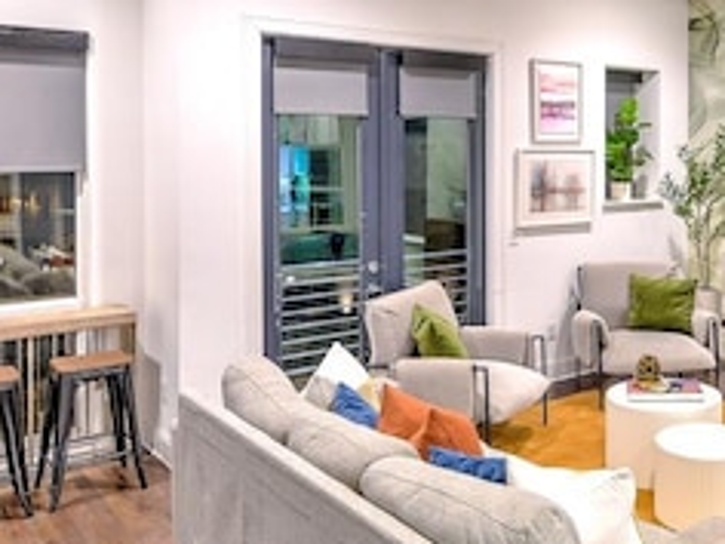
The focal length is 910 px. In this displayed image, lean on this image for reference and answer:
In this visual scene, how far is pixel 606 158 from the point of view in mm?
6448

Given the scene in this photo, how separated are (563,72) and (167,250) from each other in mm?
2799

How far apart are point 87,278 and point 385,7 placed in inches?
86.4

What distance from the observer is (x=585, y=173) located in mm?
6183

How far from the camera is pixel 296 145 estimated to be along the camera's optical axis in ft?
17.4

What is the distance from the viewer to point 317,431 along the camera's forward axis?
2.93 meters

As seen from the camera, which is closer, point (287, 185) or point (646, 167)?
point (287, 185)

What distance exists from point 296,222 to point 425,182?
34.8 inches

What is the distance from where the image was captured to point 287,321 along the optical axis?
5350 mm

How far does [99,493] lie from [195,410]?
1496 millimetres

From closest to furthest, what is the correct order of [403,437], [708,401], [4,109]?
[403,437]
[708,401]
[4,109]

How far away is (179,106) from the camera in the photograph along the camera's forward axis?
4.90 meters

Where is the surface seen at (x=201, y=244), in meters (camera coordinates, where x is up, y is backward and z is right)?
(0.15, -5.02, -0.77)

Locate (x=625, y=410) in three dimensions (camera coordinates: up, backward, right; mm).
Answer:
(-673, -4252, 1266)

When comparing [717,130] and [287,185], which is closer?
[287,185]

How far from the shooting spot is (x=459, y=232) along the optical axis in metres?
5.88

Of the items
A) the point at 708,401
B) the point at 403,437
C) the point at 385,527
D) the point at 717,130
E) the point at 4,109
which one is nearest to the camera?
the point at 385,527

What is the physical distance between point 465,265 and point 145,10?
234 cm

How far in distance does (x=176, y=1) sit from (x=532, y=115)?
7.63 feet

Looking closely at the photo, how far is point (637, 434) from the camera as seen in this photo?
4.19 m

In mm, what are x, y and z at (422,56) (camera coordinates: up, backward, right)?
(1309, -5555, 383)

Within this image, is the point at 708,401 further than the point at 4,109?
No

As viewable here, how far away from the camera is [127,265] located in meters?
5.41
